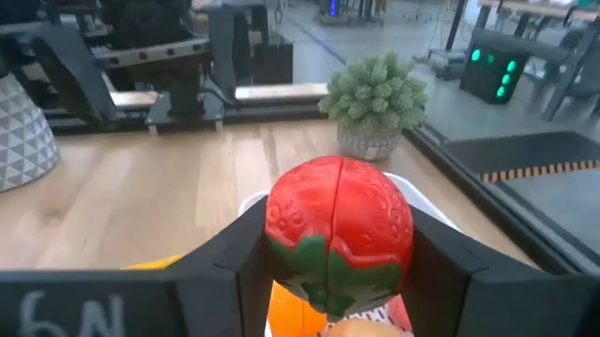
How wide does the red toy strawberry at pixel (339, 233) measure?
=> ~1.5 in
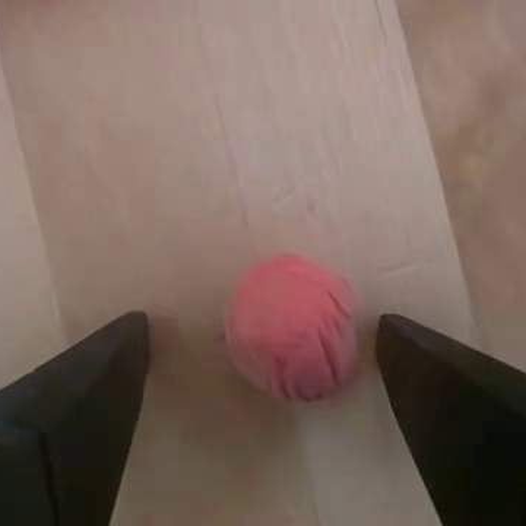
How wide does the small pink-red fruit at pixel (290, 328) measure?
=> ~1.1 in
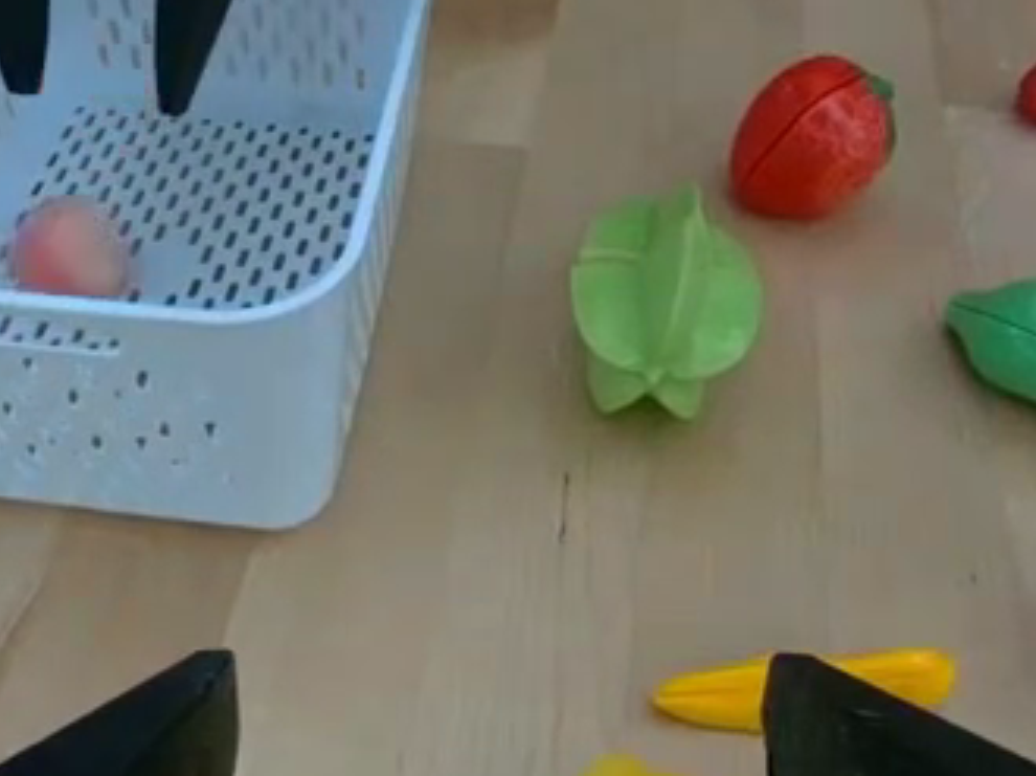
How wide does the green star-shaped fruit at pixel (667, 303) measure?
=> ~1.9 in
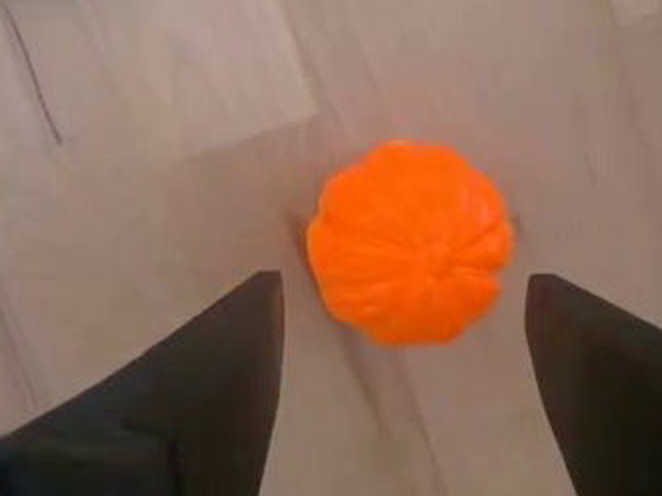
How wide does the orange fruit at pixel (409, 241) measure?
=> ~1.9 in
